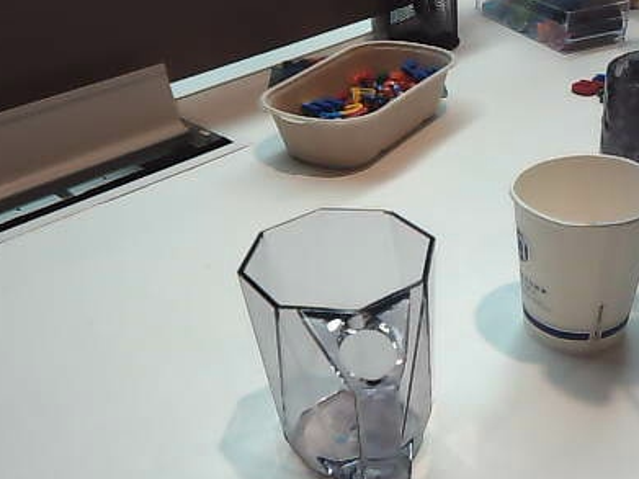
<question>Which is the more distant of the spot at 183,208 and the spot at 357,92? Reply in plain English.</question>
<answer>For the spot at 183,208 versus the spot at 357,92, the deeper object is the spot at 357,92.</answer>
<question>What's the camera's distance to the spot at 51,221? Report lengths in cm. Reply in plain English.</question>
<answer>The camera sees the spot at 51,221 at a depth of 56.7 cm.</answer>
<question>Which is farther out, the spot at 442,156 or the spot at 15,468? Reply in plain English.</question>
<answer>For the spot at 442,156 versus the spot at 15,468, the deeper object is the spot at 442,156.</answer>
